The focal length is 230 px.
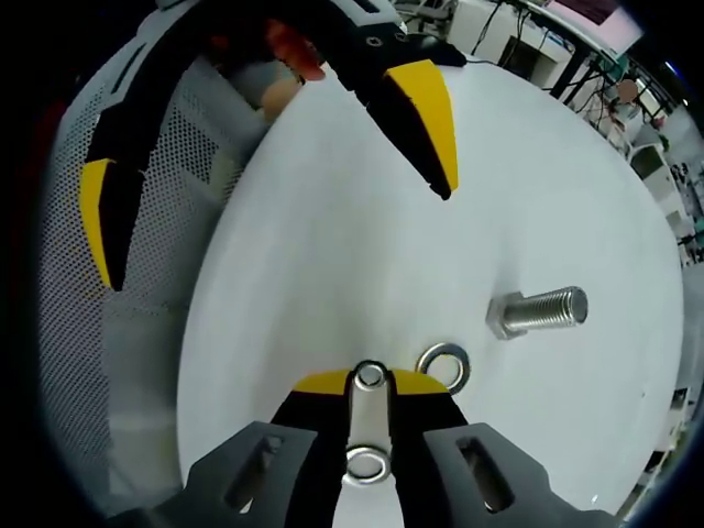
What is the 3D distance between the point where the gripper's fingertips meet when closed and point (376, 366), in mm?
10

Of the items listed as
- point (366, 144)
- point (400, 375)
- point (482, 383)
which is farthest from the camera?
point (366, 144)

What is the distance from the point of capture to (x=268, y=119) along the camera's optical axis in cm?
16.9

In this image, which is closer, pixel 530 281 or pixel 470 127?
pixel 530 281

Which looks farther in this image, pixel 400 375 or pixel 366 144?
pixel 366 144

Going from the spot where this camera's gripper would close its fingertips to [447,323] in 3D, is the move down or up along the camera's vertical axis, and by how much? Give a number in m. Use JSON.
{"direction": "up", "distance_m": 0.028}

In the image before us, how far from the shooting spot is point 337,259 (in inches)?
5.57

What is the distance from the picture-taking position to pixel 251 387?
122 mm

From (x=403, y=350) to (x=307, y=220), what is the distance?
10.1cm

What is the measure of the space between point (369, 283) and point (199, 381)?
0.454 feet

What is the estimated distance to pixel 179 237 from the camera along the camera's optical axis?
0.135 m

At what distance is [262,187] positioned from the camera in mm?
154

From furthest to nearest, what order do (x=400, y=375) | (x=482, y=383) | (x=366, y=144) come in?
(x=366, y=144), (x=482, y=383), (x=400, y=375)

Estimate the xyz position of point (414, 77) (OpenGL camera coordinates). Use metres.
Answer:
(0.017, 0.060, -0.053)

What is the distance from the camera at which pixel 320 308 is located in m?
0.134

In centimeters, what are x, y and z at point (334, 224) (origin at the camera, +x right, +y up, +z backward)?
(-1.6, 2.8, -14.7)

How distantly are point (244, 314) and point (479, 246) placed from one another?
0.160 metres

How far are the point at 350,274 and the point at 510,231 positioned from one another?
0.123 m

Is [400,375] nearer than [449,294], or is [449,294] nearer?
[400,375]

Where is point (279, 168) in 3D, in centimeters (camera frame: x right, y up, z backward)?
(-6.1, 7.6, -15.8)

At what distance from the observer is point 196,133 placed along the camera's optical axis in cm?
12.4

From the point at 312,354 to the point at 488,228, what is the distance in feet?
0.475

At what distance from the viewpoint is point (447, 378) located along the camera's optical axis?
0.124 meters

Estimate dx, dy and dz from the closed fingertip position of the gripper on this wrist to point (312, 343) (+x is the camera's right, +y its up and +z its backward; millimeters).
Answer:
(-32, 18, -4)

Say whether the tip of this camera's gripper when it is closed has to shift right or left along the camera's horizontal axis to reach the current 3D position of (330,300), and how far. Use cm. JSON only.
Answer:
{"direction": "left", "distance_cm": 2.1}

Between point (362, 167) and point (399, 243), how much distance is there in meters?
0.063

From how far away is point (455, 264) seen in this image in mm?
141
